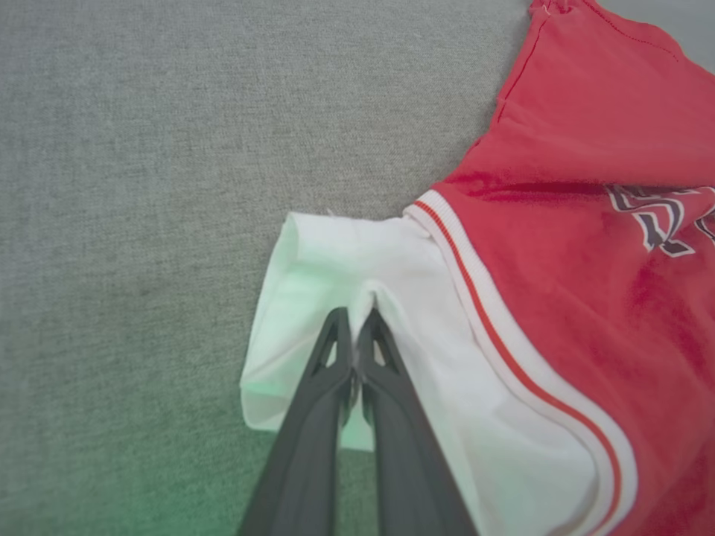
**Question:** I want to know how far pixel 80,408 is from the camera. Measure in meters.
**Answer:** 0.10 meters

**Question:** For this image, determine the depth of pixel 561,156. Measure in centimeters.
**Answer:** 16 centimeters

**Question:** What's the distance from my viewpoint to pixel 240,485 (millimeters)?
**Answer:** 101 millimeters

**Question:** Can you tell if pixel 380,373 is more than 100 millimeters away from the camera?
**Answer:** nope

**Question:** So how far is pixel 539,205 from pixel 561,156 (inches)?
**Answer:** 1 inch

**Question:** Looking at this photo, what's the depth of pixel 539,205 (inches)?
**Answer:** 6 inches

